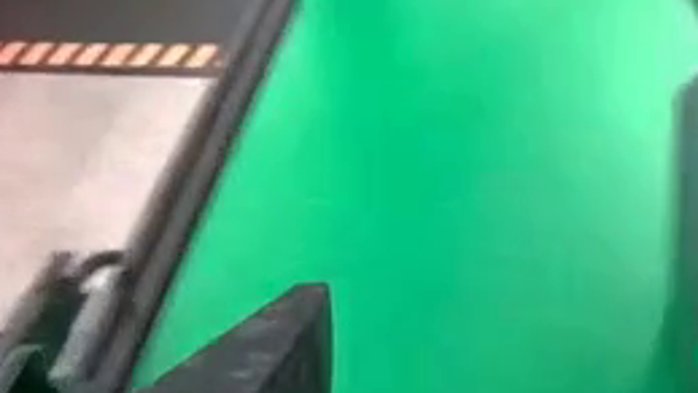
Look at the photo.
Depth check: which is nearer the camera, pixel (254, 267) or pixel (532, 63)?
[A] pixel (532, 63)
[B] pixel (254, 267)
[B]
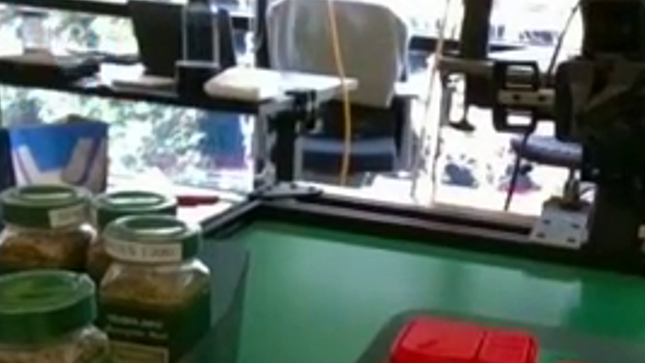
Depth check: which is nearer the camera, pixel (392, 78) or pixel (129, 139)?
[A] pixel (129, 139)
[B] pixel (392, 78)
[B]
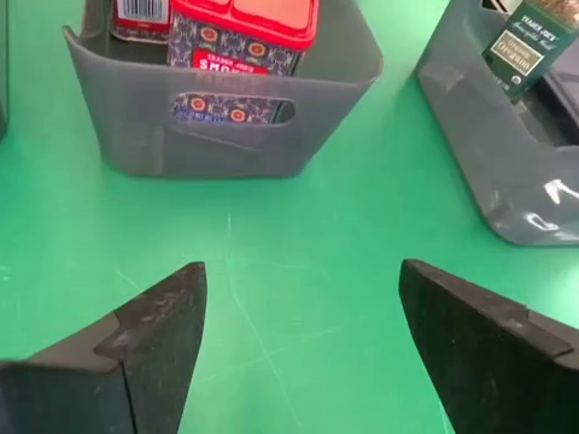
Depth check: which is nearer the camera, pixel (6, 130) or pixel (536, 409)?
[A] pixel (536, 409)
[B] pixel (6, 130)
[A]
